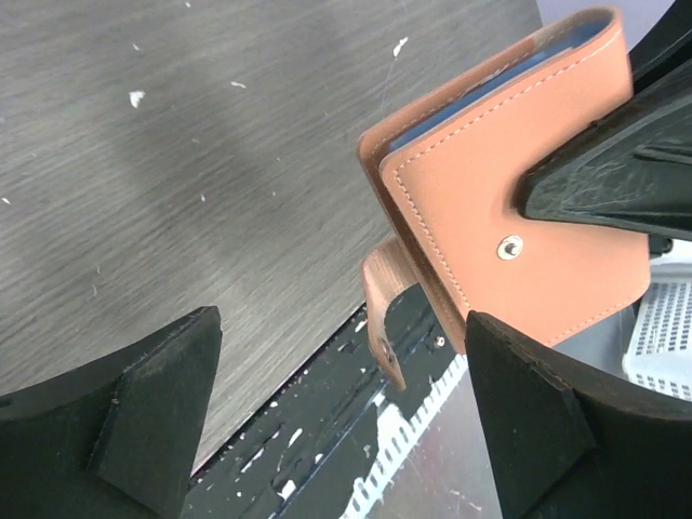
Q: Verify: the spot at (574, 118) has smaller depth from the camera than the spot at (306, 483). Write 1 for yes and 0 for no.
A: 1
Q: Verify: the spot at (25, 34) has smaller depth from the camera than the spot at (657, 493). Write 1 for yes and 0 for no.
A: 0
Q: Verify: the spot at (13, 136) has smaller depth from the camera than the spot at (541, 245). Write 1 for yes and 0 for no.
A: 0
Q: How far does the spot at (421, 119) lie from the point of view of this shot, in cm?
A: 12.8 cm or so.
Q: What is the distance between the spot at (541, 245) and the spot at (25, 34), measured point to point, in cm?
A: About 24.5 cm.
